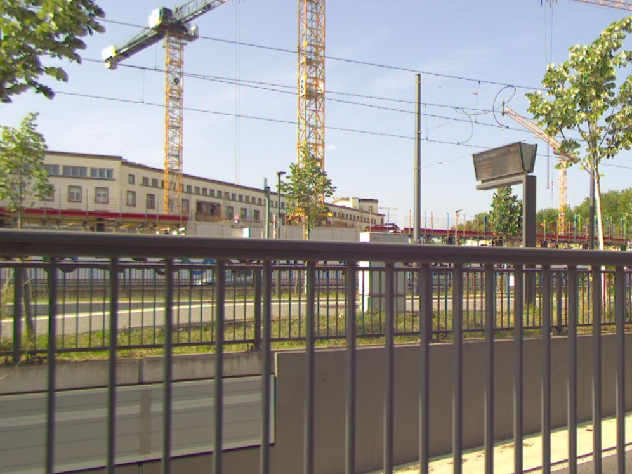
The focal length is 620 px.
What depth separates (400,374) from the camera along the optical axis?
27.0 ft

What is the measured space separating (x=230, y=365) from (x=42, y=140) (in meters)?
18.3

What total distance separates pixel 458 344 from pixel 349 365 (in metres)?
1.61

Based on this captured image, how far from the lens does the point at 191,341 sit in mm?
8811

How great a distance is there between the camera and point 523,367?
354 inches

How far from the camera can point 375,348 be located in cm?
802

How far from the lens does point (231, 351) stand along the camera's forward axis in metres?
7.49

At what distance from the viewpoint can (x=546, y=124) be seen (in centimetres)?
1174

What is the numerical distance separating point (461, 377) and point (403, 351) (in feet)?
3.33

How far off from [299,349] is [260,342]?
3.12ft

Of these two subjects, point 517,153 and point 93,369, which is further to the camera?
point 517,153

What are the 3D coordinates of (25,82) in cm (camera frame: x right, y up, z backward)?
(-334, 173, -797)

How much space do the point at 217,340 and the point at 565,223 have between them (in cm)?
5543

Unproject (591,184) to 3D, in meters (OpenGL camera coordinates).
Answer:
(5.39, 0.99, -11.65)

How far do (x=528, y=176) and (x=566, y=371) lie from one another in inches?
177

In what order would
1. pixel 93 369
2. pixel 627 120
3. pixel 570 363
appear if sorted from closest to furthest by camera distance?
pixel 93 369 < pixel 570 363 < pixel 627 120

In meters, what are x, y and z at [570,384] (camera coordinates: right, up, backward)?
(4.00, -2.23, -9.29)

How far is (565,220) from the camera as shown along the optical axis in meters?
56.9

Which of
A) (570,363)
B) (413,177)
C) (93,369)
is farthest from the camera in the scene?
(413,177)

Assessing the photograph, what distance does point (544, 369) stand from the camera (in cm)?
911

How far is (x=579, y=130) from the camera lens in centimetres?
1174

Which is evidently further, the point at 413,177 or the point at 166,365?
the point at 413,177

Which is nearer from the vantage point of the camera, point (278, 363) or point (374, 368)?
point (278, 363)
